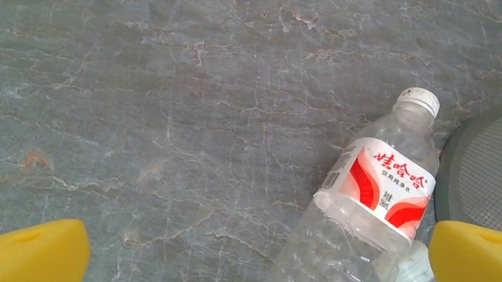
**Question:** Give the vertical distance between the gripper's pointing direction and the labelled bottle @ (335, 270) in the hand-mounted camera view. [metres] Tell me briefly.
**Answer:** I'd say 0.099 meters down.

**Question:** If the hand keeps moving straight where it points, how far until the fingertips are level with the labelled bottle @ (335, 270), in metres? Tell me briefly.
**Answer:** 0.070 meters forward.

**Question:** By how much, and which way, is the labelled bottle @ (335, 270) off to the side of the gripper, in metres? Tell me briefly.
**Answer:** 0.045 meters to the right or so.

